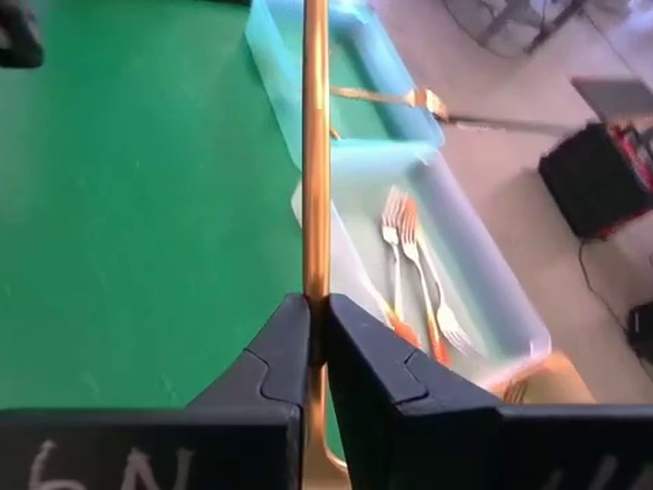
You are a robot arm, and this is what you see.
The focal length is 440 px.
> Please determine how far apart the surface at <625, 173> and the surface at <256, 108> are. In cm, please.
roughly 237.4cm
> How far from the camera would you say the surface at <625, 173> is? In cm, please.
I'd say 230.8cm.
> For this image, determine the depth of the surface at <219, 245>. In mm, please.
Estimated at 399mm.
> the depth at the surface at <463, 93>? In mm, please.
Approximately 2717mm.
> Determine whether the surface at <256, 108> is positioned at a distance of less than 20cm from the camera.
No
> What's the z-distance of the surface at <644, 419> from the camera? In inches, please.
1.5in, roughly.
